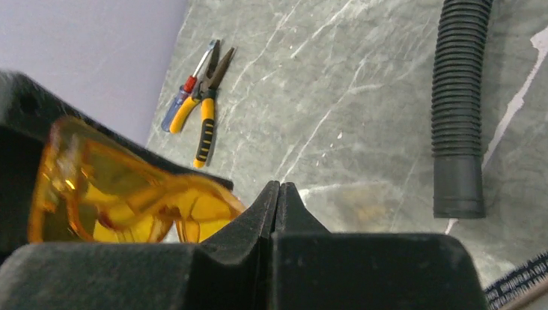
Range to the hose located at column 459, row 104?

16.1 cm.

whats closer to the camera point column 184, row 12 or point column 378, row 219

Point column 378, row 219.

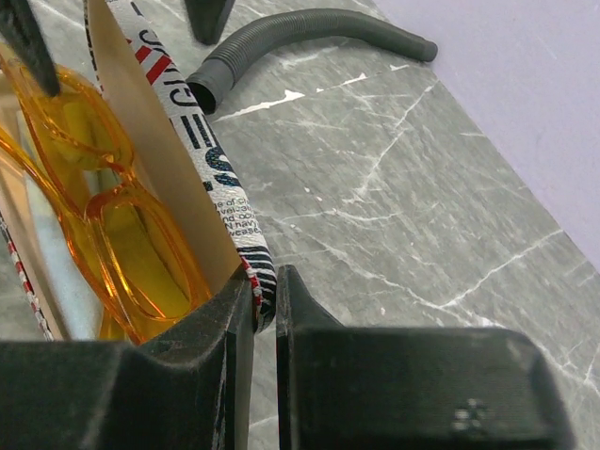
Range to the grey corrugated hose located at column 302, row 32?

35.0 cm.

whats closer to the camera the light-blue cloth located at column 53, row 253 or point column 358, row 166

The light-blue cloth located at column 53, row 253.

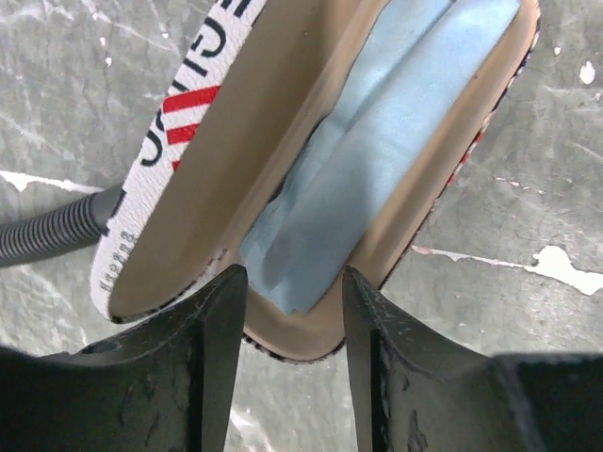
Range to the grey-white pouch located at column 184, row 132?

9.9 cm.

whats closer to the camera point column 259, row 363 or the light-blue cloth located at column 372, row 141

The light-blue cloth located at column 372, row 141.

